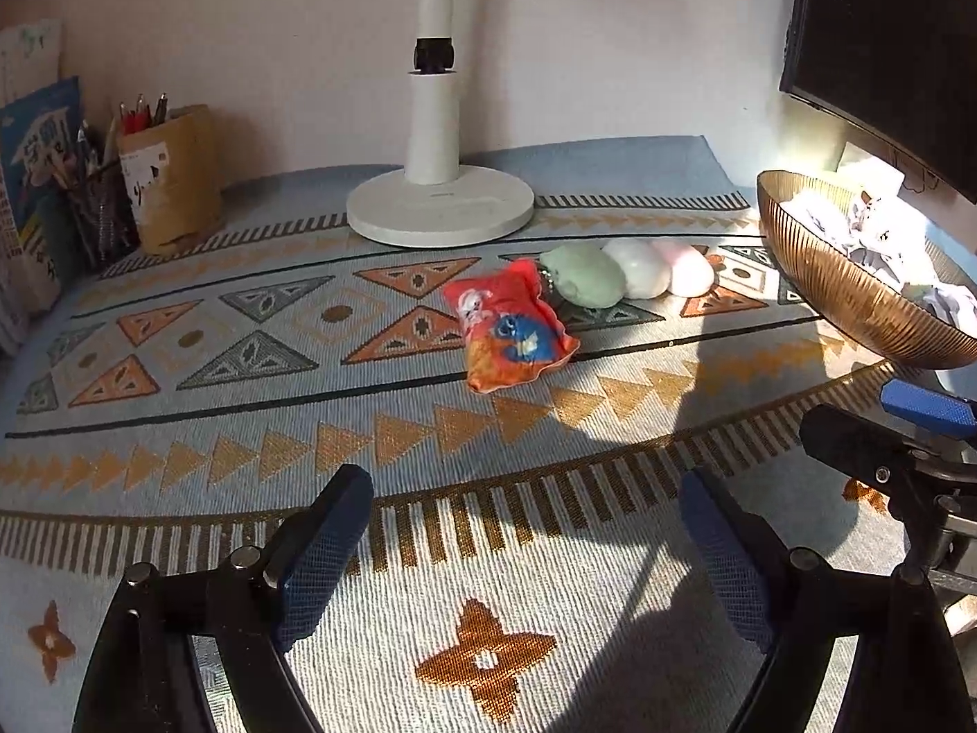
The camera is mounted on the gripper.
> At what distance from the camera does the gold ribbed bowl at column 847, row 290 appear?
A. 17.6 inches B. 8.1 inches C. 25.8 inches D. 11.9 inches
B.
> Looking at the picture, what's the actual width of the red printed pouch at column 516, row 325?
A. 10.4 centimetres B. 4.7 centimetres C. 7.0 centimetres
B.
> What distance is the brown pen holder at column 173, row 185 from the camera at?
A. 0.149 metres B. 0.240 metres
B.
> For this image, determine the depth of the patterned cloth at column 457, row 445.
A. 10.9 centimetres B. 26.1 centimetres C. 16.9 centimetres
C.
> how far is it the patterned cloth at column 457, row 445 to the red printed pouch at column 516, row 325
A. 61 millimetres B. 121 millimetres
A.
